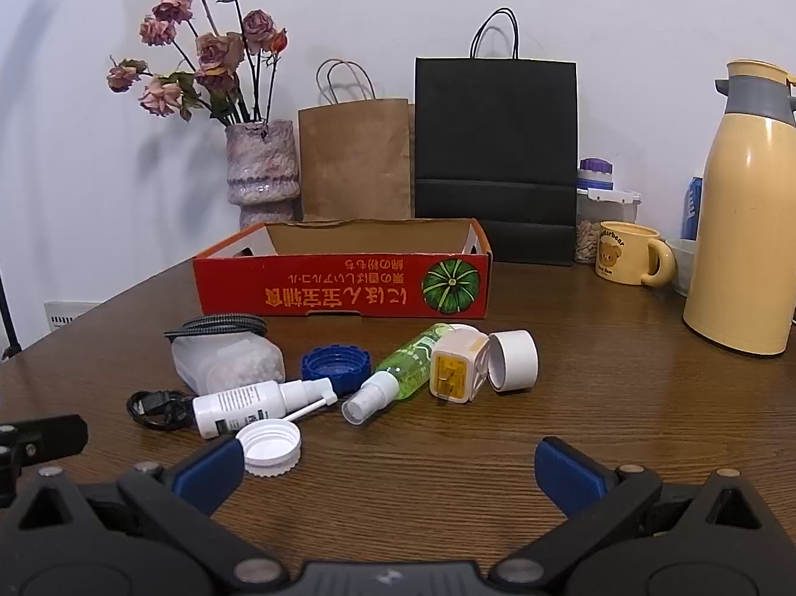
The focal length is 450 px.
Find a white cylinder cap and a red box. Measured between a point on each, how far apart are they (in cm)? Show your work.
White cylinder cap: at (515, 362), depth ≈ 31.1 cm
Red box: at (421, 267), depth ≈ 45.0 cm
Offset in the image plane ≈ 10.5 cm
Depth offset = 45.0 − 31.1 = 13.9 cm
Total distance = √(offset in the image plane² + depth offset²) = √(10.5² + 13.9²) = 17.4 cm
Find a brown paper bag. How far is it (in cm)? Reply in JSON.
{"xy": [354, 146], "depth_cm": 72.4}
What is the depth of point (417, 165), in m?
0.669
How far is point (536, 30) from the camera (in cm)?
62.6
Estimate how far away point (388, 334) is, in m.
0.443
